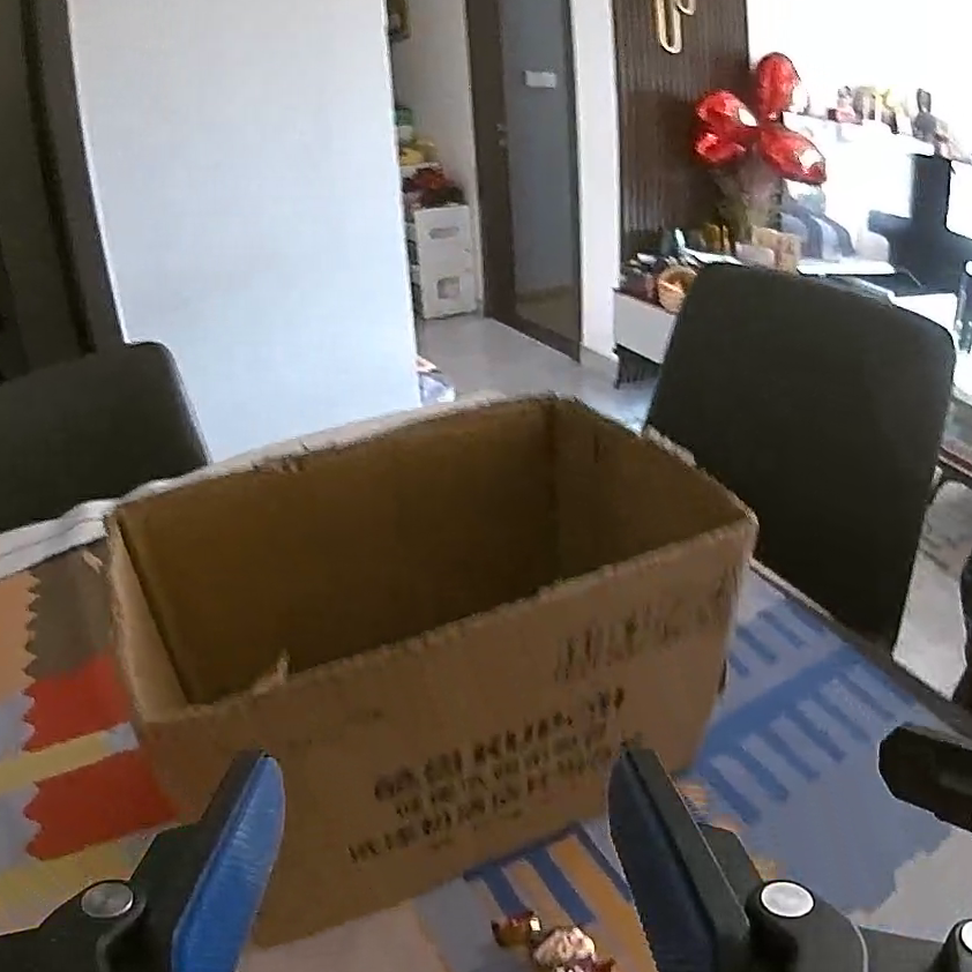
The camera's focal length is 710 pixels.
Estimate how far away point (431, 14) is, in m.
2.869
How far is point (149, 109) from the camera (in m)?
0.999
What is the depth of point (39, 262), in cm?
118.7
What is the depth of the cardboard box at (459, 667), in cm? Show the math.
Actual span ≈ 20.3 cm
Endpoints: (380, 431), (519, 847)
Span in pixels = sqrt((519 - 380)^2 + (847 - 431)^2) = 439 px
Depth = focal length * actual span / span in pixels = 710 * 20.3 / 439 = 32.8 cm
